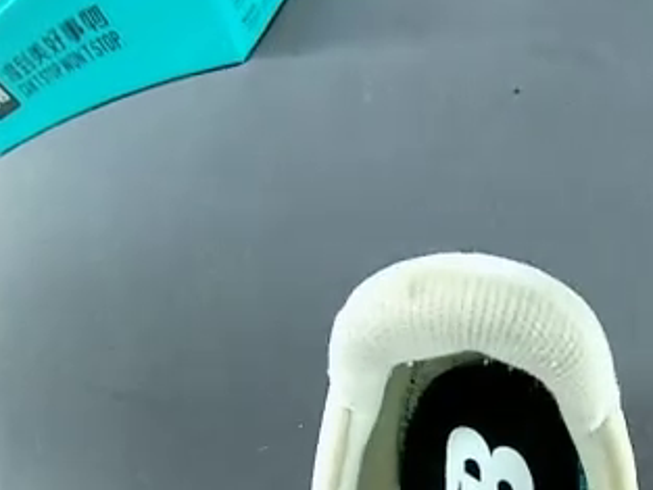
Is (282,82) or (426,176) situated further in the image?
(282,82)

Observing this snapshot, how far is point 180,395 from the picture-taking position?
19.5 cm

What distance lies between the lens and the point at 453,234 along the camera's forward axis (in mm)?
183

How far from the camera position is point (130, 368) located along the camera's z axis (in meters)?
0.212

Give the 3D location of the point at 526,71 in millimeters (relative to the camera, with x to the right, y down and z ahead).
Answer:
(98, -101, 212)

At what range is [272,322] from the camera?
19.3 centimetres

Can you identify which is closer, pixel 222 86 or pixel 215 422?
pixel 215 422

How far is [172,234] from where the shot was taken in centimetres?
23.4

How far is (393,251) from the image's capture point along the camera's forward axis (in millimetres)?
188

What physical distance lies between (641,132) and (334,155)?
0.156 meters

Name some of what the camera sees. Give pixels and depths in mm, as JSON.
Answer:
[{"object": "insole", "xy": [485, 451], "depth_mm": 103}]

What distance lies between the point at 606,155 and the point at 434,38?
4.85 inches

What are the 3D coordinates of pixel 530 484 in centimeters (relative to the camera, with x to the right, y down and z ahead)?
(5.3, 6.4, 9.5)

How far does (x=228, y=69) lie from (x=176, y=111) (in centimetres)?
4.2

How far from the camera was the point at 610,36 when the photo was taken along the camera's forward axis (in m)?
0.212

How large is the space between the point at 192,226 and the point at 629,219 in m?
0.215

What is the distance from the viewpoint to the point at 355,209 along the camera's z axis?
0.665 ft

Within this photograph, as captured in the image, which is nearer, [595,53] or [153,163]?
[595,53]
